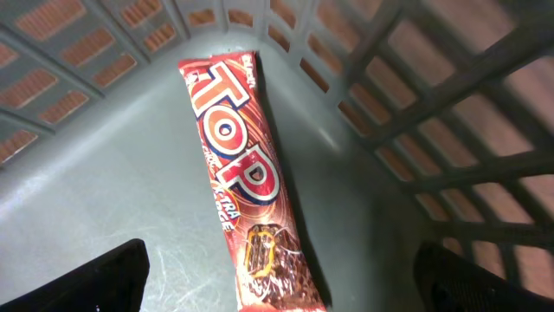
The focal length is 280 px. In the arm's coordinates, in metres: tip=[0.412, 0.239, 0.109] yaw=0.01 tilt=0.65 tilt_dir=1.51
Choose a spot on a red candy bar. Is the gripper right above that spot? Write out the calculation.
Red candy bar: pixel (275, 287)
Where the gripper would land: (270, 236)
Error right in the image ≈ 0.003 m
Error up in the image ≈ -0.028 m
Image right, in the arm's axes = (cos(yaw), sin(yaw)) = (cos(0.01), sin(0.01)) = (1.000, 0.010)
Image up, in the arm's axes = (-sin(yaw), cos(yaw)) = (-0.010, 1.000)
Move = error right * image right + error up * image up = 0.003 * (1.000, 0.010) + (-0.028) * (-0.010, 1.000) = (0.003, -0.028) m
Target = tip + move = (0.412, 0.239) + (0.003, -0.028) = (0.415, 0.211) m
Length of the move = sqrt(0.003^2 + (-0.028)^2) = 0.028 m
Lined up (within 0.02 m)? 0.028 >= 0.02, so no
